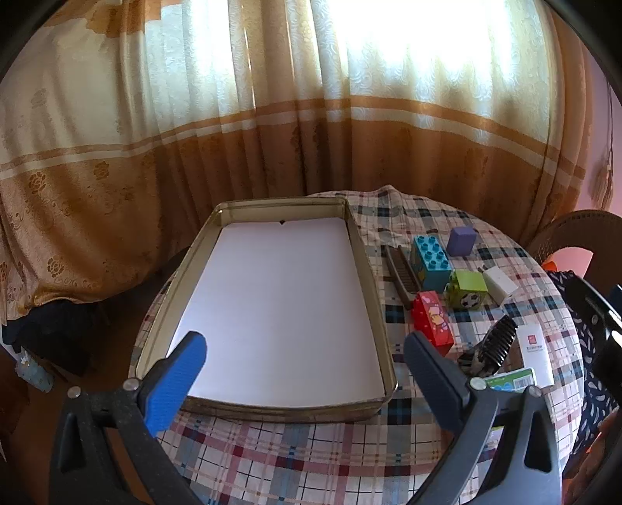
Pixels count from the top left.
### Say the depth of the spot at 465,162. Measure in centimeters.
43.0

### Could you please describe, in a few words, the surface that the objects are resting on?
A table with a plaid cloth

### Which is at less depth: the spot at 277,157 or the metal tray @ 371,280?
metal tray @ 371,280

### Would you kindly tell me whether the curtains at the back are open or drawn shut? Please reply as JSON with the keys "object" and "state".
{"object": "curtains", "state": "drawn shut"}

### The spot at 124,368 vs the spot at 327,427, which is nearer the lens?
spot at 327,427

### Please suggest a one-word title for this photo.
Tabletop

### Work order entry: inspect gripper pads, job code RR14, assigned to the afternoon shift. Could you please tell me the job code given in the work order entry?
The job code is RR14.

